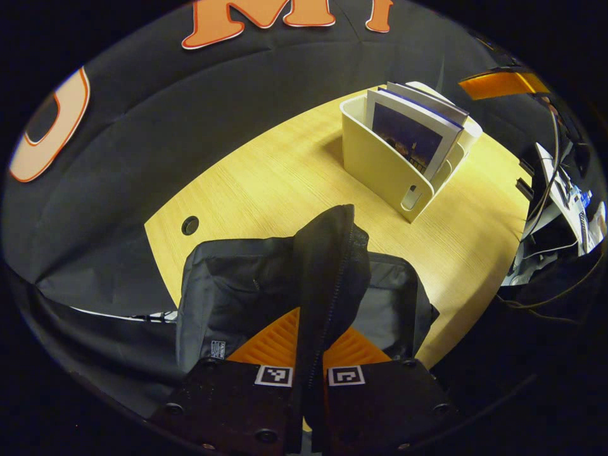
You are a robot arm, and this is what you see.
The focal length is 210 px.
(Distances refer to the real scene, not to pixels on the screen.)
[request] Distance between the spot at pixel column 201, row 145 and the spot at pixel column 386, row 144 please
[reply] They're about 445 millimetres apart.
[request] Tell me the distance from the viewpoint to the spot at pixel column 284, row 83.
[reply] Somewhere near 417 millimetres.
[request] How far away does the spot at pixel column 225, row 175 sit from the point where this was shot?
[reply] Somewhere near 527 millimetres.
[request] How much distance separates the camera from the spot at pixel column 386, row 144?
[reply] The spot at pixel column 386, row 144 sits about 285 millimetres away.
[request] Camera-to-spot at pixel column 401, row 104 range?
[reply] I'd estimate 228 millimetres.
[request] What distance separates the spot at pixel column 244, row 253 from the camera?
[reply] Depth: 360 millimetres.
